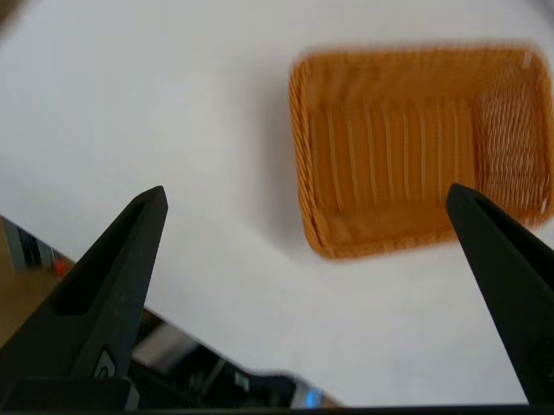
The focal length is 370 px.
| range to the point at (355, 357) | 44.7 centimeters |
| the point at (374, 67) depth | 35.6 centimeters |
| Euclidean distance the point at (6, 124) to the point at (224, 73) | 21.5 centimeters |
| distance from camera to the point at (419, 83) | 40.1 centimeters |
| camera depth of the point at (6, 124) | 35.4 centimeters |
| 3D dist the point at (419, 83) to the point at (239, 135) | 20.4 centimeters |
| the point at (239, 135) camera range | 40.7 centimeters |
